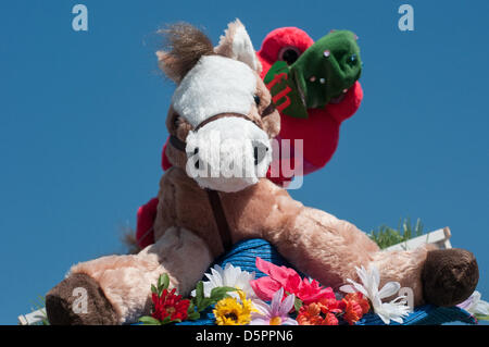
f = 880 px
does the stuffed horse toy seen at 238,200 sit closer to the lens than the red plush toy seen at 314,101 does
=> Yes
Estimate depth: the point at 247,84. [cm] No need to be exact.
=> 92
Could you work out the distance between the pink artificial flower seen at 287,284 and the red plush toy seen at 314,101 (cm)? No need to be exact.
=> 29
